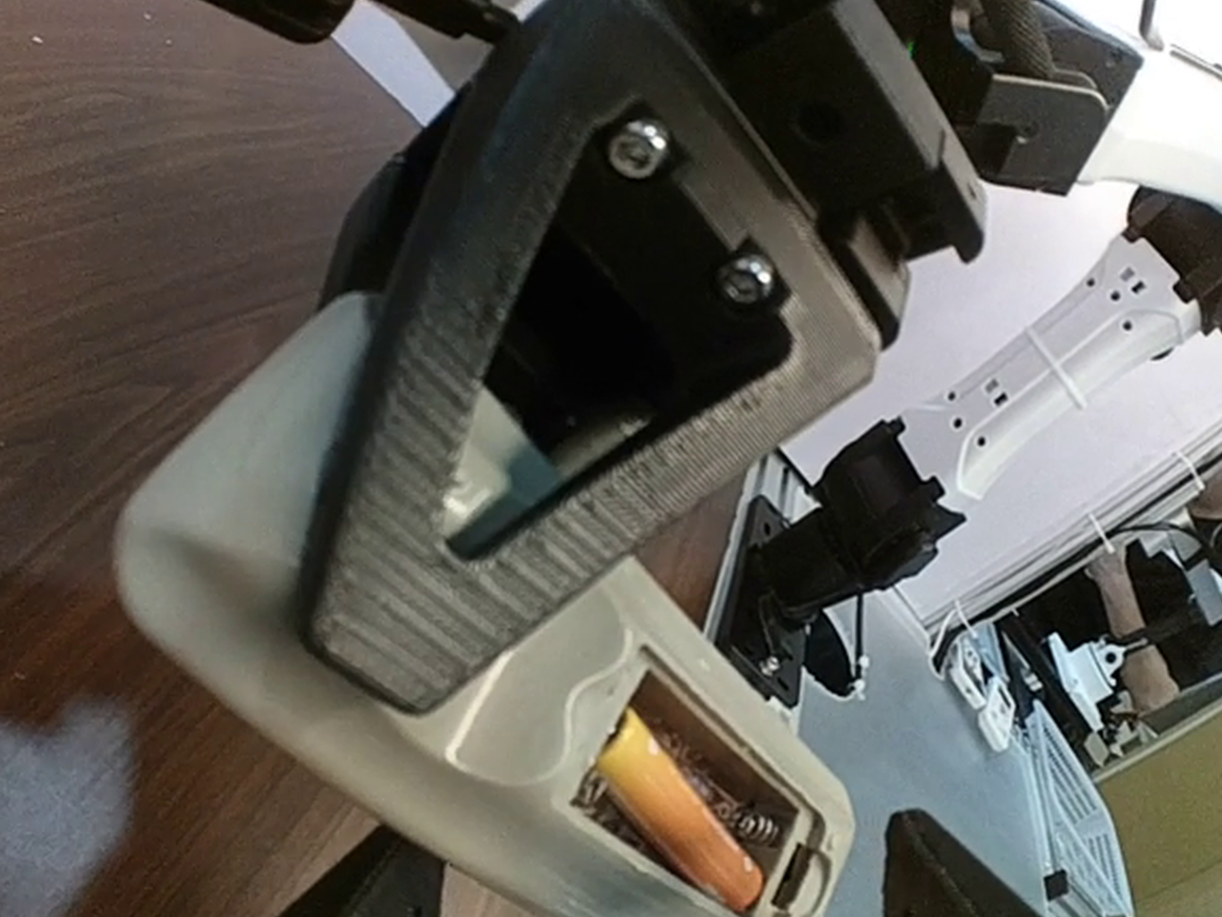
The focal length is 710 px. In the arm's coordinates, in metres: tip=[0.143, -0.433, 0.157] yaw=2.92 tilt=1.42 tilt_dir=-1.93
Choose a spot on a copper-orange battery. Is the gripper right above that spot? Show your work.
Copper-orange battery: pixel (652, 792)
Going straight down, the gripper lands at: (662, 849)
Error right in the image ≈ -0.008 m
Error up in the image ≈ 0.004 m
Image right, in the arm's axes = (cos(yaw), sin(yaw)) = (cos(2.92), sin(2.92)) = (-0.976, 0.220)
Image up, in the arm's axes = (-sin(yaw), cos(yaw)) = (-0.220, -0.976)
Move = error right × image right + error up × image up = -0.008 × (-0.976, 0.220) + 0.004 × (-0.220, -0.976) = (0.007, -0.006) m
Goal = tip + move = (0.143, -0.433) + (0.007, -0.006) = (0.150, -0.439) m
Distance to move = √(0.007² + (-0.006)²) = 0.009 m
Lined up (within 0.02 m)? 0.009 < 0.02, so yes
